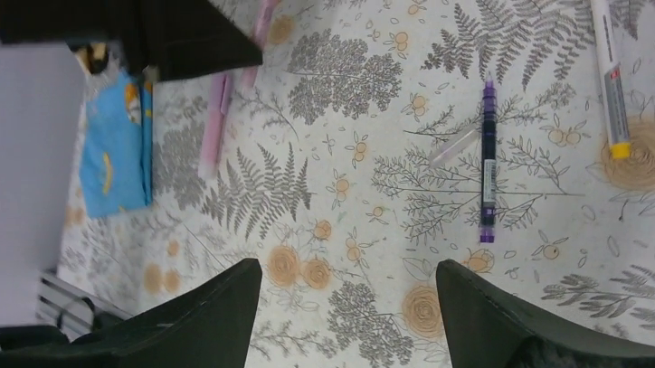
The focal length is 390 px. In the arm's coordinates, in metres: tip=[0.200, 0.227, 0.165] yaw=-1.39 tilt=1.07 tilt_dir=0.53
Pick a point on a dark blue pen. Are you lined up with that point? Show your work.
Dark blue pen: at (488, 94)
Spot straight below the gripper: (468, 264)
Offset right in the image ~ 0.021 m
Offset up in the image ~ 0.119 m
Image right, in the arm's axes = (cos(yaw), sin(yaw)) = (cos(-1.39), sin(-1.39)) = (0.180, -0.984)
Image up, in the arm's axes = (-sin(yaw), cos(yaw)) = (0.984, 0.180)
Move = offset right * image right + offset up * image up = 0.021 * (0.180, -0.984) + 0.119 * (0.984, 0.180) = (0.121, 0.001) m
Target = tip + move = (0.200, 0.227) + (0.121, 0.001) = (0.321, 0.228) m
Length of the move = sqrt(0.121**2 + 0.001**2) = 0.121 m
Lined up (within 0.02 m)? 0.121 >= 0.02, so no
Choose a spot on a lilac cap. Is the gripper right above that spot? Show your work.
Lilac cap: at (486, 231)
Spot straight below the gripper: (468, 264)
Offset right in the image ~ 0.015 m
Offset up in the image ~ 0.023 m
Image right, in the arm's axes = (cos(yaw), sin(yaw)) = (cos(-1.39), sin(-1.39)) = (0.180, -0.984)
Image up, in the arm's axes = (-sin(yaw), cos(yaw)) = (0.984, 0.180)
Move = offset right * image right + offset up * image up = 0.015 * (0.180, -0.984) + 0.023 * (0.984, 0.180) = (0.025, -0.011) m
Target = tip + move = (0.200, 0.227) + (0.025, -0.011) = (0.225, 0.216) m
Length of the move = sqrt(0.025**2 + (-0.011)**2) = 0.027 m
Lined up (within 0.02 m)? 0.027 >= 0.02, so no
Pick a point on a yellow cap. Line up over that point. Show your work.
Yellow cap: at (621, 148)
Spot straight below the gripper: (468, 264)
Offset right in the image ~ 0.097 m
Offset up in the image ~ 0.069 m
Image right, in the arm's axes = (cos(yaw), sin(yaw)) = (cos(-1.39), sin(-1.39)) = (0.180, -0.984)
Image up, in the arm's axes = (-sin(yaw), cos(yaw)) = (0.984, 0.180)
Move = offset right * image right + offset up * image up = 0.097 * (0.180, -0.984) + 0.069 * (0.984, 0.180) = (0.085, -0.083) m
Target = tip + move = (0.200, 0.227) + (0.085, -0.083) = (0.285, 0.144) m
Length of the move = sqrt(0.085**2 + (-0.083)**2) = 0.119 m
Lined up before the move (within 0.02 m)? 0.119 >= 0.02, so no
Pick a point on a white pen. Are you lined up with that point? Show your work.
White pen: at (609, 63)
Spot straight below the gripper: (468, 264)
Offset right in the image ~ 0.093 m
Offset up in the image ~ 0.122 m
Image right, in the arm's axes = (cos(yaw), sin(yaw)) = (cos(-1.39), sin(-1.39)) = (0.180, -0.984)
Image up, in the arm's axes = (-sin(yaw), cos(yaw)) = (0.984, 0.180)
Move = offset right * image right + offset up * image up = 0.093 * (0.180, -0.984) + 0.122 * (0.984, 0.180) = (0.137, -0.070) m
Target = tip + move = (0.200, 0.227) + (0.137, -0.070) = (0.337, 0.157) m
Length of the move = sqrt(0.137**2 + (-0.070)**2) = 0.154 m
Lined up (within 0.02 m)? 0.154 >= 0.02, so no
